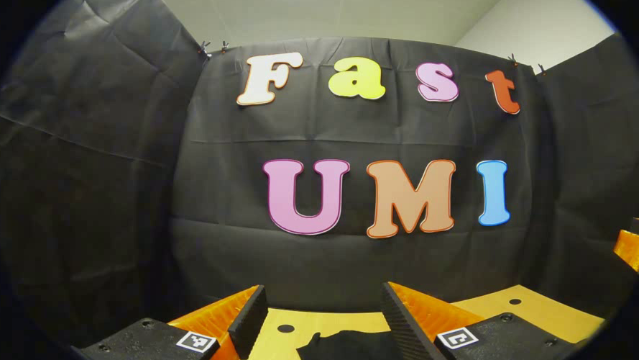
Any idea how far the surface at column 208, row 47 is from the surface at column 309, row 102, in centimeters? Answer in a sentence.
The surface at column 309, row 102 lies at a distance from the surface at column 208, row 47 of about 79.7 cm.
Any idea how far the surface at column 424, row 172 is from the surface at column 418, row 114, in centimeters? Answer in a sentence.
The surface at column 418, row 114 lies at a distance from the surface at column 424, row 172 of about 26.9 cm.
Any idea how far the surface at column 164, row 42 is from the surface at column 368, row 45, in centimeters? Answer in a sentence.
The surface at column 368, row 45 lies at a distance from the surface at column 164, row 42 of about 90.3 cm.
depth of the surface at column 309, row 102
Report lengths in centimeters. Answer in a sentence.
From where the picture was taken, the surface at column 309, row 102 is about 87.6 cm away.
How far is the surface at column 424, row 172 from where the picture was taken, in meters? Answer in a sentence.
The surface at column 424, row 172 is at a depth of 0.763 m.
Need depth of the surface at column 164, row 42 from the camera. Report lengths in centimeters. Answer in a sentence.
In this image, the depth of the surface at column 164, row 42 is roughly 58.7 cm.
